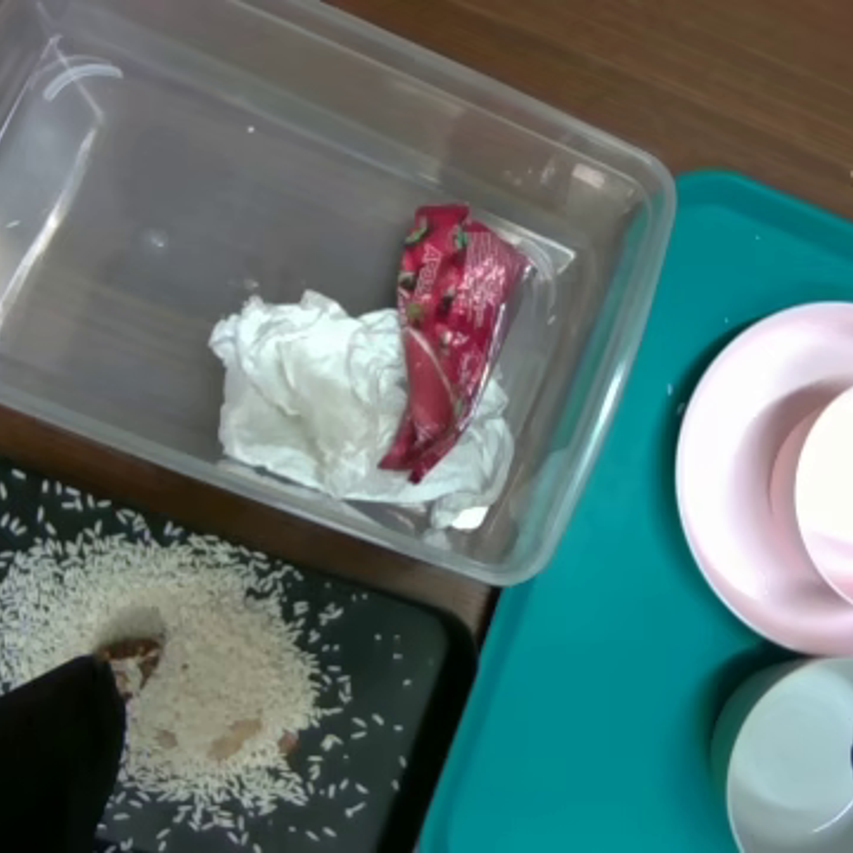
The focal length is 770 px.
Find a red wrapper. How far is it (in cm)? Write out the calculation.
Position in the image: (441, 335)
Endpoints: (393, 467), (478, 221)
Span in the image = sqrt((478 - 393)^2 + (467 - 221)^2) = 260 px
Actual span ≈ 12.2 cm
Depth = focal length * actual span / span in the image = 770 * 12.2 / 260 = 36.1 cm
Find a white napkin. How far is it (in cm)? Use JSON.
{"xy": [302, 394], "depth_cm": 33.9}
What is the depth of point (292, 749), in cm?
37.2
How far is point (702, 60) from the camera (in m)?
0.431
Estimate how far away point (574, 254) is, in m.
0.404
